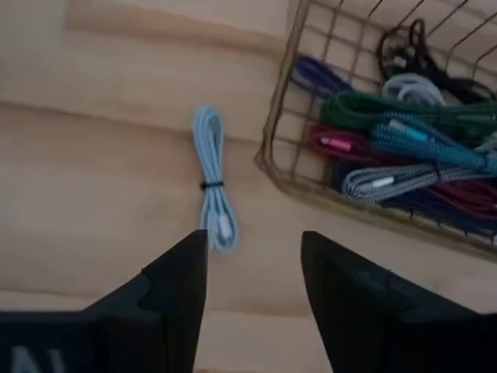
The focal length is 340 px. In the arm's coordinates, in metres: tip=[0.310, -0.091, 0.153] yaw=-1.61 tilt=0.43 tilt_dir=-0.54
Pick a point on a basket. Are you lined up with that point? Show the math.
Basket: at (491, 39)
Where the gripper would land: (197, 217)
Gap right in the picture ≈ 0.283 m
Gap up in the picture ≈ 0.169 m
Picture right, in the arm's axes = (cos(yaw), sin(yaw)) = (cos(-1.61), sin(-1.61)) = (-0.039, -0.999)
Picture up, in the arm's axes = (-sin(yaw), cos(yaw)) = (0.999, -0.039)
Move = gap right · picture right + gap up · picture up = 0.283 · (-0.039, -0.999) + 0.169 · (0.999, -0.039) = (0.158, -0.289) m
New position = tip + move = (0.310, -0.091) + (0.158, -0.289) = (0.468, -0.380) m
Distance to move = √(0.158² + (-0.289)²) = 0.329 m
Lined up (within 0.02 m)? 0.329 ≥ 0.02, so no
